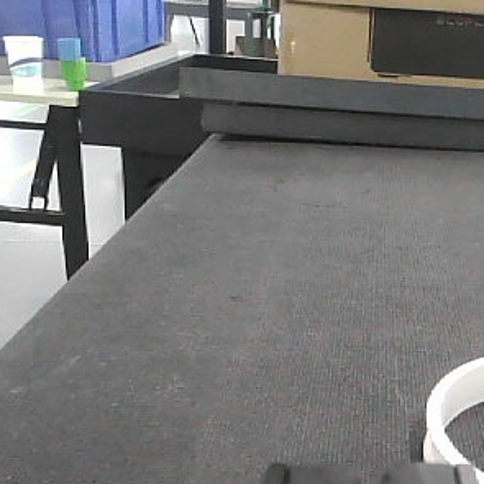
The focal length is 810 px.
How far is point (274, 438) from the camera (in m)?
0.395
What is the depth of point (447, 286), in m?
0.589
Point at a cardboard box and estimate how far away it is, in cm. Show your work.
Pixel: (353, 43)
Opposite edges: (465, 85), (469, 15)
Apparent span = √((469 − 465)² + (85 − 15)²) = 70 px
True span ≈ 8.1 cm
Depth = focal length × true span ÷ apparent span = 810 × 8.1 ÷ 70 = 93.7 cm
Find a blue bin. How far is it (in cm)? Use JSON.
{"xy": [102, 4], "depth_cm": 151.9}
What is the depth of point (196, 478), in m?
0.363
